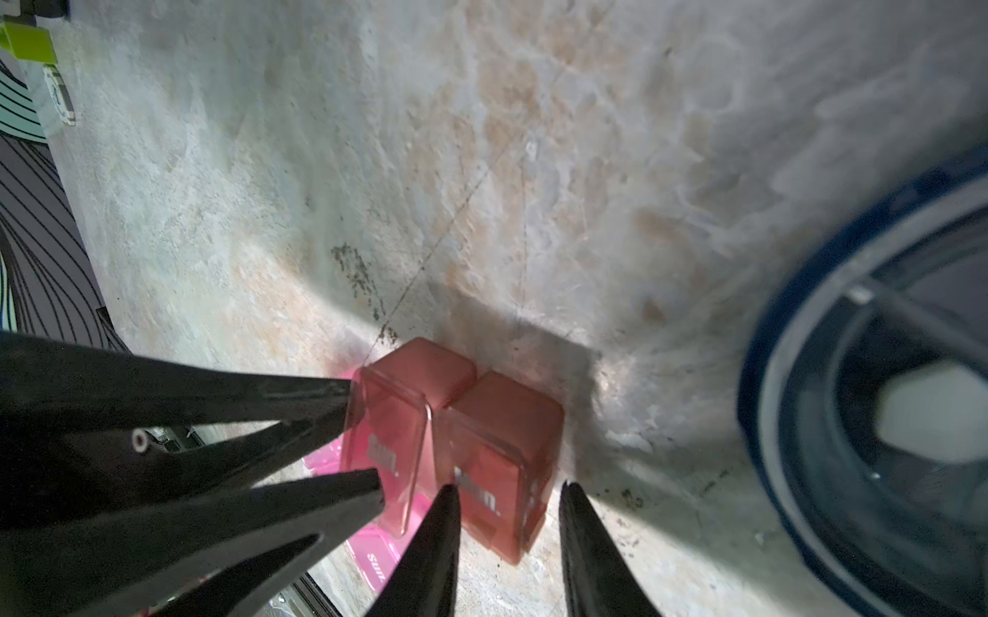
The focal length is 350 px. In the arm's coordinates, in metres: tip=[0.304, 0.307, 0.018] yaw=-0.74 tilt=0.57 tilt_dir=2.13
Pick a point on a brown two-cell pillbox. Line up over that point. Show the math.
Brown two-cell pillbox: at (496, 428)
Going straight down, the gripper lands at: (504, 502)
Error right in the picture ≈ 0.000 m
Error up in the picture ≈ 0.024 m
Picture right, in the arm's axes = (cos(yaw), sin(yaw)) = (cos(-0.74), sin(-0.74)) = (0.738, -0.674)
Picture up, in the arm's axes = (-sin(yaw), cos(yaw)) = (0.674, 0.738)
Move = error right × picture right + error up × picture up = 0.000 × (0.738, -0.674) + 0.024 × (0.674, 0.738) = (0.016, 0.018) m
New position = tip + move = (0.304, 0.307) + (0.016, 0.018) = (0.320, 0.325) m
Distance to move = √(0.016² + 0.018²) = 0.024 m
Lined up before moving (within 0.02 m)? 0.024 ≥ 0.02, so no
